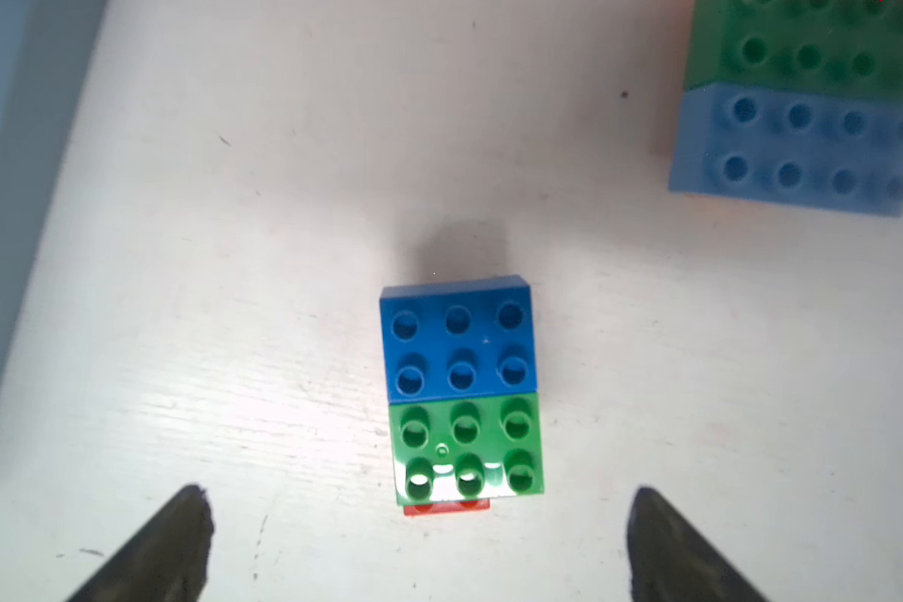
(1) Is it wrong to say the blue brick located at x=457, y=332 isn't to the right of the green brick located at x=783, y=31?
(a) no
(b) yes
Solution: a
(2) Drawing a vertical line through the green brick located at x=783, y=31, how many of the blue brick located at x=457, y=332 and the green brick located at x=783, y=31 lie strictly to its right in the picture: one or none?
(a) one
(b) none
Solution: b
